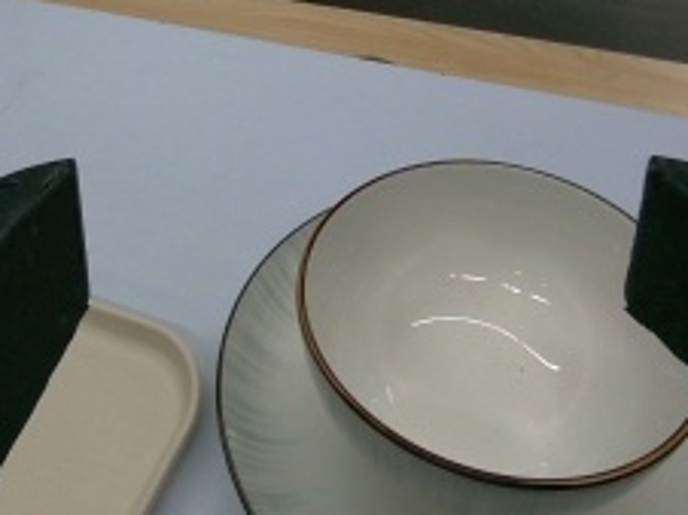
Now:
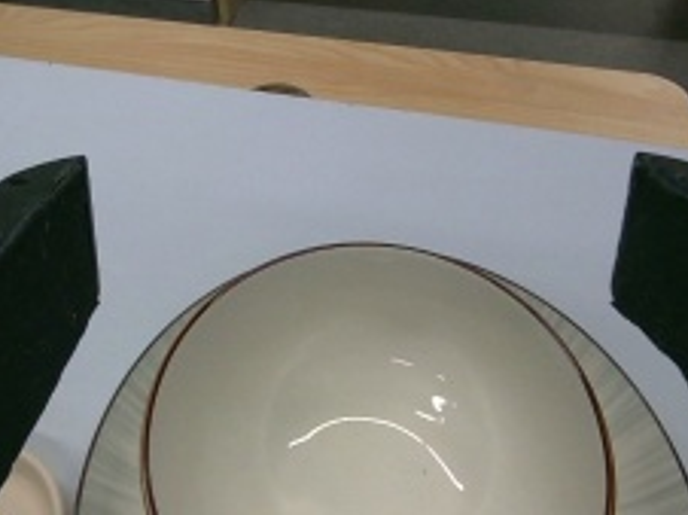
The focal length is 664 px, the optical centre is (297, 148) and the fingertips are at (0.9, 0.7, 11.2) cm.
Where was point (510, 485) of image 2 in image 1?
[603, 382]
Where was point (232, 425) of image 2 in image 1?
[356, 311]
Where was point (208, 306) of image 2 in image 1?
[337, 208]
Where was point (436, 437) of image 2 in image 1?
[534, 339]
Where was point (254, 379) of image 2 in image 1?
[375, 274]
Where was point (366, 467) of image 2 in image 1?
[469, 361]
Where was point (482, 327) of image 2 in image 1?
[583, 240]
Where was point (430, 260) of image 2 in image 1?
[536, 177]
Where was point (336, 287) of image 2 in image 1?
[450, 200]
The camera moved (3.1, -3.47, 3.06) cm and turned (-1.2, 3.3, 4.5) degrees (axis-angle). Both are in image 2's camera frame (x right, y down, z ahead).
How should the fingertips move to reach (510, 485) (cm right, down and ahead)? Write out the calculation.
Match in image 1: (603, 382)
Lens distortion: small
With the camera's turn undone = (603, 382) rotated by (1.2, -3.3, -4.5) degrees = (572, 338)
Shift in y = 338 - 485 = -147 px
Pixels from centre = 338 - 148 = 190 px
Depth = (focal length · move down - pixels from centre · move ahead) / shift = (664 · (-3.47) - 190 · 3.06) / (-147) = (-2304.08 - 581.4) / (-147) = -2885.48 / (-147) = 19.6 cm
Right of the camera = (x - centre x) · depth / focal length = (510 - 297) · 19.6 / 664 = 6.3 cm
Down from the camera = (y - centre y) · depth / focal length = (485 - 148) · 19.6 / 664 = 9.9 cm
From the fingertips = (right, down, depth) - fingertips = (6.3, 9.9, 19.6) - (0.9, 0.7, 11.2) = (5.4, 9.2, 8.4) cm
Would the fingertips close on that exact spot? no
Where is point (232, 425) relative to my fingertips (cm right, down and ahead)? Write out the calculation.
Match in image 1: (356, 311)
Lens distortion: small
With the camera's turn undone = (356, 311) rotated by (1.2, -3.3, -4.5) degrees = (329, 292)
Shift in y = 292 - 425 = -133 px
Pixels from centre = 292 - 148 = 144 px
Depth = (focal length · move down - pixels from centre · move ahead) / shift = (664 · (-3.47) - 144 · 3.06) / (-133) = (-2304.08 - 440.64) / (-133) = -2744.72 / (-133) = 20.6 cm
Right of the camera = (x - centre x) · depth / focal length = (232 - 297) · 20.6 / 664 = -2.0 cm
Down from the camera = (y - centre y) · depth / focal length = (425 - 148) · 20.6 / 664 = 8.6 cm
From the fingertips = (right, down, depth) - fingertips = (-2.0, 8.6, 20.6) - (0.9, 0.7, 11.2) = (-2.9, 7.9, 9.4) cm
Would the fingertips close on that exact spot? no
